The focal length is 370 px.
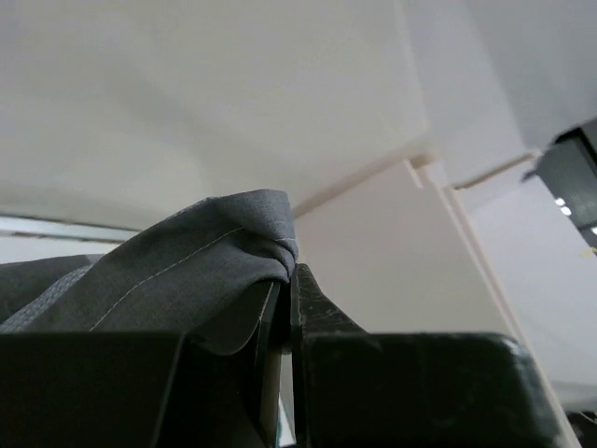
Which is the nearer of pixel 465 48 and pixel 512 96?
pixel 465 48

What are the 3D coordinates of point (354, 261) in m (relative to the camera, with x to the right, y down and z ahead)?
(0.130, 0.078, 0.884)

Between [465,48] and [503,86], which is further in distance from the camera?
[503,86]

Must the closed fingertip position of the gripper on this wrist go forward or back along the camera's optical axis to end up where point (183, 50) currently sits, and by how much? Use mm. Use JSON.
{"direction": "forward", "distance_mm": 197}

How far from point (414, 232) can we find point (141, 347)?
84.1 cm

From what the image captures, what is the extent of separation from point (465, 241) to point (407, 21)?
0.508 metres

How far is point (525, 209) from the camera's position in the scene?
1.906 meters

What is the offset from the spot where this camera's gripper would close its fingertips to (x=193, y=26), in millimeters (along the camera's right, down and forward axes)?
(-91, -198, 176)

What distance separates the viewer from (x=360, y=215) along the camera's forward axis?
2.913ft

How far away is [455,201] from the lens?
87.5 cm

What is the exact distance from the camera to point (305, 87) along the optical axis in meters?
0.468

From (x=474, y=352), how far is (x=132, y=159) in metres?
0.527

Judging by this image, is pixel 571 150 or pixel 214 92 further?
pixel 571 150

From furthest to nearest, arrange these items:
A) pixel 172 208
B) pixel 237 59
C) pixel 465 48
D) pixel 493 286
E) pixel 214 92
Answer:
1. pixel 493 286
2. pixel 172 208
3. pixel 465 48
4. pixel 214 92
5. pixel 237 59

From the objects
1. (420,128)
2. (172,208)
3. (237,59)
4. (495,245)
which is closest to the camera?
(237,59)

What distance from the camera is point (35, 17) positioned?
273 millimetres

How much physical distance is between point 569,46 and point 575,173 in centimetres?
184.0

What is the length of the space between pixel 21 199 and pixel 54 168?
0.085m

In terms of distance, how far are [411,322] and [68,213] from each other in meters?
0.697

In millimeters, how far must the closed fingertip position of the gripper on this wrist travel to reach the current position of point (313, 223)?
793

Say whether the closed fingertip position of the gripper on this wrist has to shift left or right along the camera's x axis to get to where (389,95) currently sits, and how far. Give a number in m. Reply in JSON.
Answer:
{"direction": "right", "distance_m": 0.144}

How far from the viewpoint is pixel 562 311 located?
6.143ft

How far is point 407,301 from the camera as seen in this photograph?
0.822 meters

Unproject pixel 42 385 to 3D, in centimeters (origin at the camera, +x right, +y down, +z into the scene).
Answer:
(-2.2, 1.3, 3.0)

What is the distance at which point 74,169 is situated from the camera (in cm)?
46.4

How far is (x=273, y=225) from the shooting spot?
0.135 metres

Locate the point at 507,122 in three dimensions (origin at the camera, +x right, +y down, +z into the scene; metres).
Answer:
(0.515, -0.265, 0.901)
